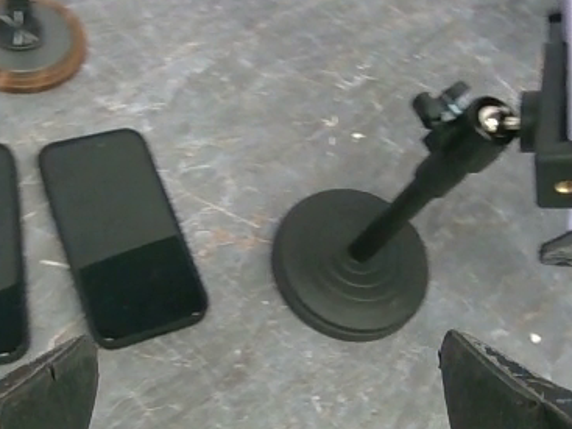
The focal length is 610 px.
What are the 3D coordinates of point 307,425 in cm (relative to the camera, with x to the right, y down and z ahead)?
(1.3, 12.9, 36.5)

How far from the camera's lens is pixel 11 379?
0.350ft

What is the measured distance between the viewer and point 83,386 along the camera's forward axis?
134 millimetres

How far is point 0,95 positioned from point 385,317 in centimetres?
31.0

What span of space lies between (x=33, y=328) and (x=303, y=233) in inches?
7.11

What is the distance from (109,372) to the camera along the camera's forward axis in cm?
35.4

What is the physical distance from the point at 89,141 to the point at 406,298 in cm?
24.0

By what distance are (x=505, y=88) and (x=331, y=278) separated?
11.14 inches

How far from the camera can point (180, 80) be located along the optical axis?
0.480 metres

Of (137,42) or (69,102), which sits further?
(137,42)

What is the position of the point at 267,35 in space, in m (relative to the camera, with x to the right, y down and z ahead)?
(-0.016, -0.150, 0.528)

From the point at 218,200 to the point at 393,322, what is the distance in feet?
0.482

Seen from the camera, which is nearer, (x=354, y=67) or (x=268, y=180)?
(x=268, y=180)

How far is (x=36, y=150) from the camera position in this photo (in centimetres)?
42.0

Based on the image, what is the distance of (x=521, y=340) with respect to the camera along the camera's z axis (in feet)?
1.416

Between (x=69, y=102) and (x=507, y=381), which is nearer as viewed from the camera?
(x=507, y=381)

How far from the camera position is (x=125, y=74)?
1.545ft

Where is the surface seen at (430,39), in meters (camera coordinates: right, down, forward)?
(0.132, -0.158, 0.573)

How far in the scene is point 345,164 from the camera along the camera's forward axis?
0.477m

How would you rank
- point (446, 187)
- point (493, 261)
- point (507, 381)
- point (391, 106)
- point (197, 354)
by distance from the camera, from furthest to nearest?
point (391, 106) > point (493, 261) > point (197, 354) > point (446, 187) > point (507, 381)

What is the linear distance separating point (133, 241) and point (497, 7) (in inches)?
17.46

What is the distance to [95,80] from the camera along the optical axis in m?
0.462

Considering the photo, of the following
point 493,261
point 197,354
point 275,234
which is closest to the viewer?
point 197,354
